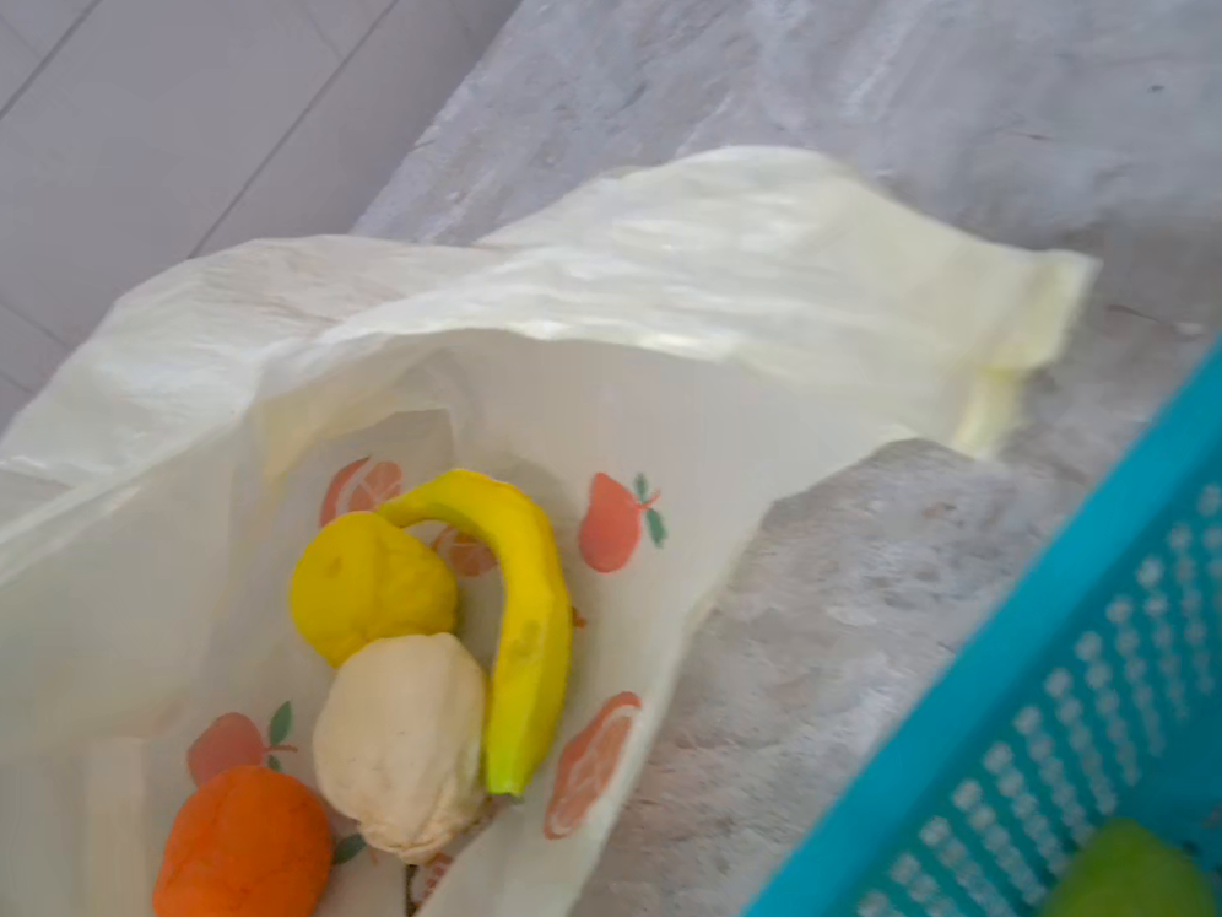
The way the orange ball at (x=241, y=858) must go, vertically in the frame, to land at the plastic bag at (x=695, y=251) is up.
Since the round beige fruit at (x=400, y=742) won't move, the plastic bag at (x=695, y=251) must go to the left in the image to meet it.
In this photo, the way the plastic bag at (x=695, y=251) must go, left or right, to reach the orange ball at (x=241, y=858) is left.
